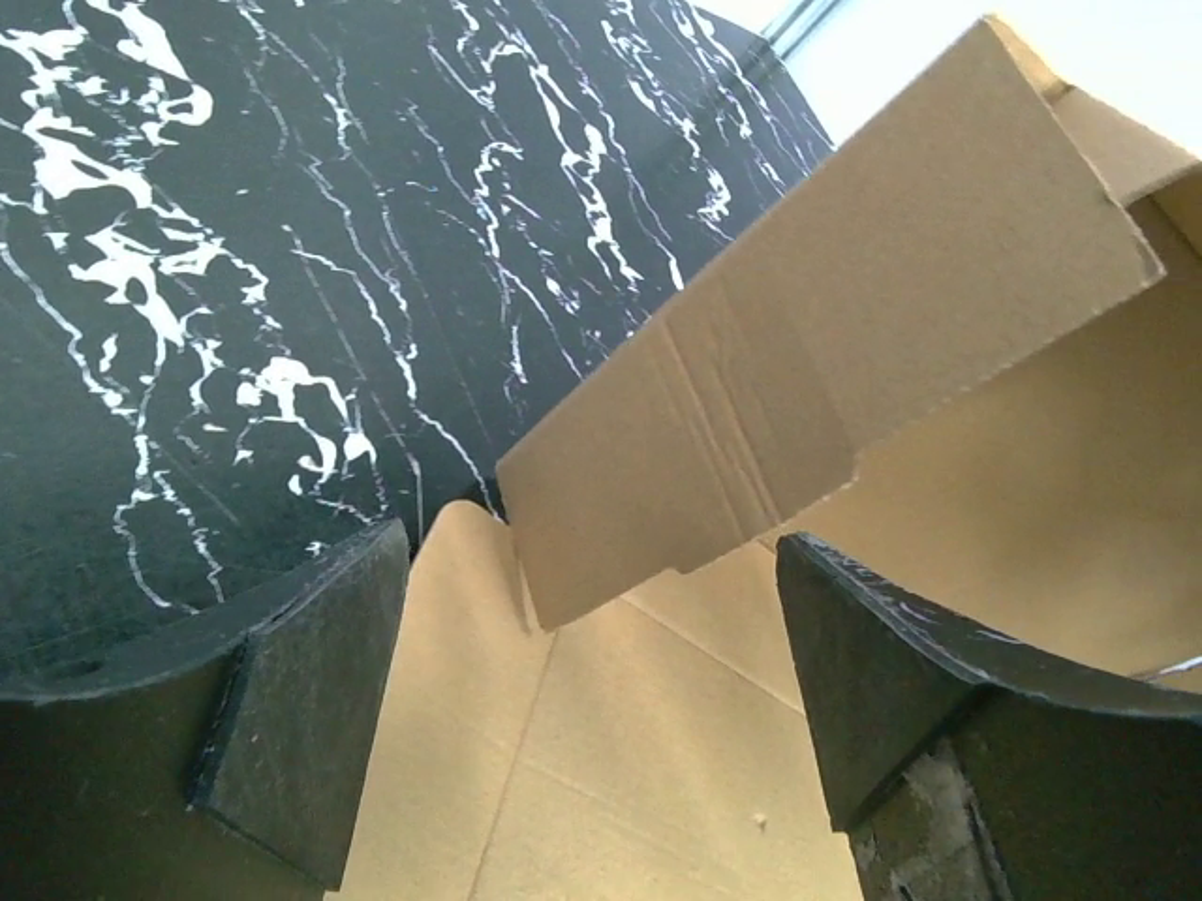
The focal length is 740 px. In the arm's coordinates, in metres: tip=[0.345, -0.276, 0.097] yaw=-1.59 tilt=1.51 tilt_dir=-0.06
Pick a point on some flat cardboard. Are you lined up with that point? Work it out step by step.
Flat cardboard: pixel (601, 753)
Where the gripper would land, going straight down: (414, 670)
Error right in the picture ≈ 0.066 m
Error up in the picture ≈ -0.012 m
Picture right, in the arm's axes = (cos(yaw), sin(yaw)) = (cos(-1.59), sin(-1.59)) = (-0.019, -1.000)
Picture up, in the arm's axes = (-sin(yaw), cos(yaw)) = (1.000, -0.019)
Move = error right × picture right + error up × picture up = 0.066 × (-0.019, -1.000) + (-0.012) × (1.000, -0.019) = (-0.013, -0.066) m
New position = tip + move = (0.345, -0.276) + (-0.013, -0.066) = (0.332, -0.342) m
Length of the move = √((-0.013)² + (-0.066)²) = 0.067 m
Lined up (within 0.02 m)? 0.067 ≥ 0.02, so no
